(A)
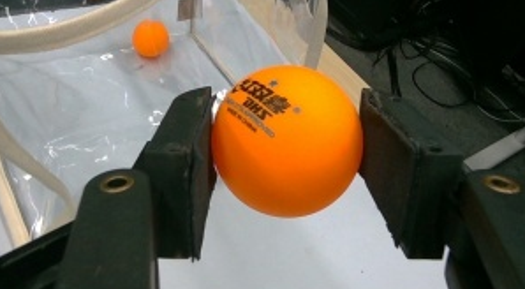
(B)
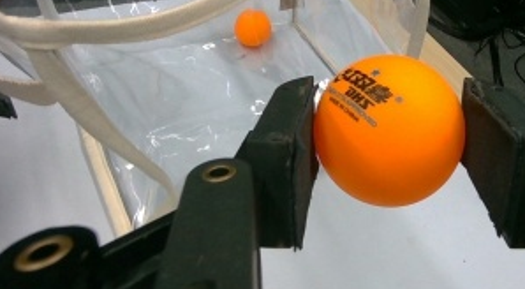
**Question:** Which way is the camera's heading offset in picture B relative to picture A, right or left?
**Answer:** left

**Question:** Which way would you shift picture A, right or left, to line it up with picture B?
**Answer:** right

